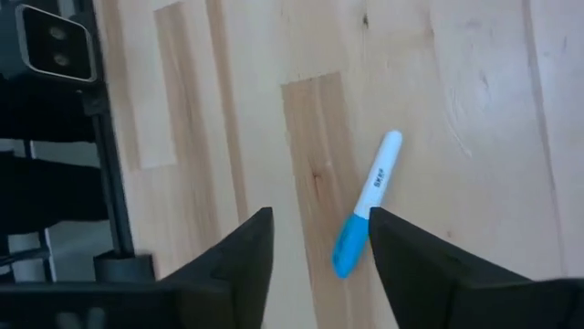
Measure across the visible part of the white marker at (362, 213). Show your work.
Real size ≈ 8.9 cm
Edge pixels: (338, 275), (396, 131)
Size in the image = √((396 − 338)² + (275 − 131)²) = 155 px
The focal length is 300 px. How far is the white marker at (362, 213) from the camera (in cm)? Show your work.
Distance from the camera = focal length × real size ÷ size in the image = 300 × 8.9 ÷ 155 = 17.2 cm
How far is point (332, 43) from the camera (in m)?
0.171
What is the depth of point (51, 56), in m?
0.193
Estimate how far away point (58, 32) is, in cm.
19.8
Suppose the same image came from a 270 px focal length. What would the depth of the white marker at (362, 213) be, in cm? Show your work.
Distance from the camera = focal length × real size ÷ size in the image = 270 × 8.9 ÷ 155 = 15.5 cm
